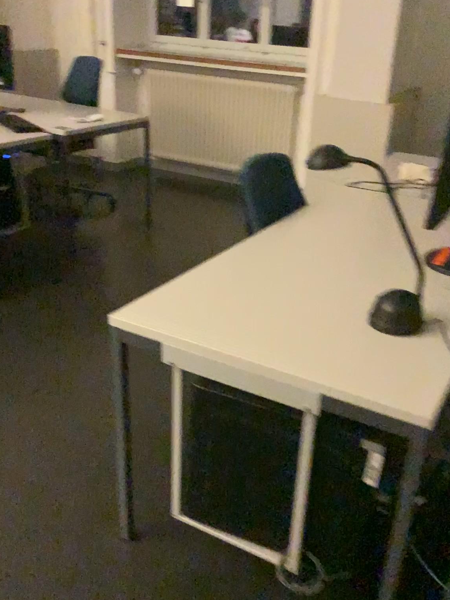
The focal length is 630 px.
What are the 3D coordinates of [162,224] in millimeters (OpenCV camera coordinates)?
(-439, -528, 4458)

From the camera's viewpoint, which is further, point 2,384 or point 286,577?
point 2,384

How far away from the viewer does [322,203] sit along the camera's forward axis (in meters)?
2.61

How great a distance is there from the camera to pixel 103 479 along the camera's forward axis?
2084 mm

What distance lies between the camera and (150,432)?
230 centimetres

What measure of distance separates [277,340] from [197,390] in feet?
0.76

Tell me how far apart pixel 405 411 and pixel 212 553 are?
2.80 feet

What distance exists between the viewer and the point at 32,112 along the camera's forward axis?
432 cm

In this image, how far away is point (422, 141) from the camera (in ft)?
14.0

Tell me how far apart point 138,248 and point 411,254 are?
105 inches

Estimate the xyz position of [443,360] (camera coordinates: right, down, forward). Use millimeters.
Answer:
(493, 137, 1399)

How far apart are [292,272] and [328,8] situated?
309cm

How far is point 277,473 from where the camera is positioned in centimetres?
149

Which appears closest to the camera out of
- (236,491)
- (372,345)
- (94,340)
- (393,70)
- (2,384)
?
(372,345)

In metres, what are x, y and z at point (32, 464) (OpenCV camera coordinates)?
(-0.65, 0.56, 2.13)

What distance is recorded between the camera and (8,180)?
12.2 ft

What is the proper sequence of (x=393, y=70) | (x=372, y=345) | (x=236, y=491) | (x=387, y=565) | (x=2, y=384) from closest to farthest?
(x=372, y=345)
(x=236, y=491)
(x=387, y=565)
(x=2, y=384)
(x=393, y=70)

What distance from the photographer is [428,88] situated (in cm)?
419

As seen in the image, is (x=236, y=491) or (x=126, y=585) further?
(x=126, y=585)

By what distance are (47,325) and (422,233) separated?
5.85 ft

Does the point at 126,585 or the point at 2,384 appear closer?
the point at 126,585

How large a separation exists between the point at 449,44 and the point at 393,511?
11.5 feet

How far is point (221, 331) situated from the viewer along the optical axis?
1.48 metres
